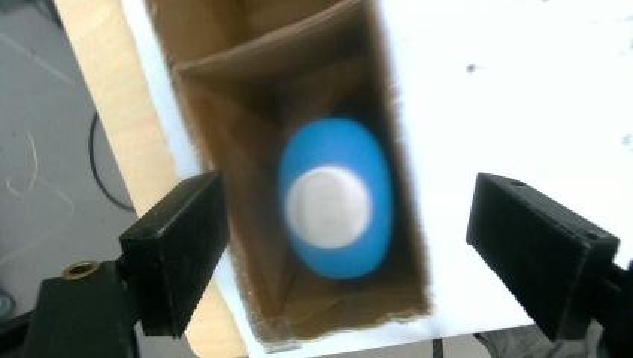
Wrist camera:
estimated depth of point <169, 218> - 2.8 in
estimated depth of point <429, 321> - 13.0 in
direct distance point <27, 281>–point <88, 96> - 31.1 in
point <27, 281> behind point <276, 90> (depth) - 37.0 in
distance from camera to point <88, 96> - 41.0 in
